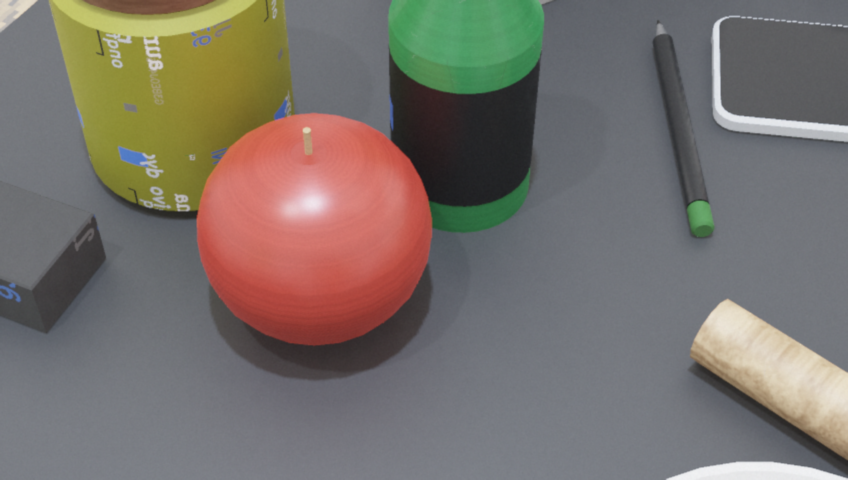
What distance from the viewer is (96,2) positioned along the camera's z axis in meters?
0.445

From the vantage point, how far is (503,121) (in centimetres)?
47.4

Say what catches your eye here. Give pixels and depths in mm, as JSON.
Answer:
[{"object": "pen", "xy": [682, 135], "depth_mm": 538}]

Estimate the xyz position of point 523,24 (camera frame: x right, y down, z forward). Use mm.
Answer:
(34, -74, 454)

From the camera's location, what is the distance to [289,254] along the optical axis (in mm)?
425

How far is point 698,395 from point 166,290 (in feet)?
0.652

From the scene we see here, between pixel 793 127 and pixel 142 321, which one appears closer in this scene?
pixel 142 321

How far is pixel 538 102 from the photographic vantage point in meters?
0.563

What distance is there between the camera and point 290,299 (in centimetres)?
43.1

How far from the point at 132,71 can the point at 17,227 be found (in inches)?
2.91

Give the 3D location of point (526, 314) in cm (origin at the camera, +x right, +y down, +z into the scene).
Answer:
(3.8, 2.8, 48.7)

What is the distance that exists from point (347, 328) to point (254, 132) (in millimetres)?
74

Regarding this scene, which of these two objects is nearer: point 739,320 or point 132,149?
point 739,320

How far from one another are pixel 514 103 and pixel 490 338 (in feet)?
0.280

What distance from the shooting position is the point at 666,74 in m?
0.563

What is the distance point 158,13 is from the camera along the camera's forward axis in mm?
444

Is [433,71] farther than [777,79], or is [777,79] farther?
[777,79]

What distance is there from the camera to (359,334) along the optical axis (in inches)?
18.03
